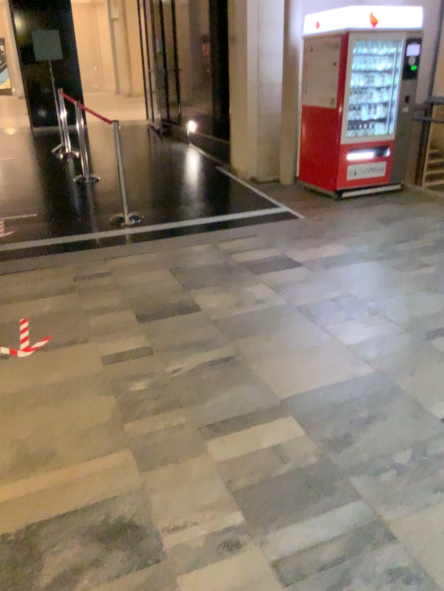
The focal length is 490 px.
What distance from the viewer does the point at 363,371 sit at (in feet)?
8.73

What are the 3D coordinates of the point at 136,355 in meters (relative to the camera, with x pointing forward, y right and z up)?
(2.87, -0.50, -0.39)

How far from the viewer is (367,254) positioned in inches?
171

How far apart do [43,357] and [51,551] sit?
4.44 feet

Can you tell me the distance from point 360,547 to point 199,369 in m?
1.28

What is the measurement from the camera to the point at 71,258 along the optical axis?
4.39 meters

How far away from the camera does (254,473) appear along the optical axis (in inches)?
78.9

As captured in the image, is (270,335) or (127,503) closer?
(127,503)

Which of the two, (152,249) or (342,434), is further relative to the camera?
(152,249)

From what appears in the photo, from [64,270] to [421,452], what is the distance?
310cm

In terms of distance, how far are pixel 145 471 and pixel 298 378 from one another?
97 cm

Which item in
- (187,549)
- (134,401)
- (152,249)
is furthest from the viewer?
(152,249)

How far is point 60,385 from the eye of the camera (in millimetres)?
2607

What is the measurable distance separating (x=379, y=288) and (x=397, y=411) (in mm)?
1456

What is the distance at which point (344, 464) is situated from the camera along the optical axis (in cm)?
204

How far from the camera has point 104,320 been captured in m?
3.27

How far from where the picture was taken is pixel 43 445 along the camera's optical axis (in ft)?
7.18

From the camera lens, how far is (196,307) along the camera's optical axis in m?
3.42

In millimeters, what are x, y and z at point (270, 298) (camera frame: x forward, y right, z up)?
(3531, 358, -64)

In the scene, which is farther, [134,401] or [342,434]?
[134,401]

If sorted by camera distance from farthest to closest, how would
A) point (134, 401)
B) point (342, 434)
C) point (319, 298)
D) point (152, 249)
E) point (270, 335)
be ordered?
point (152, 249), point (319, 298), point (270, 335), point (134, 401), point (342, 434)

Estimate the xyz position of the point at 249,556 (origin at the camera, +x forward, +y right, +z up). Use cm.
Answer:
(166, 10, -91)

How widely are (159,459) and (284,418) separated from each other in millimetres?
618
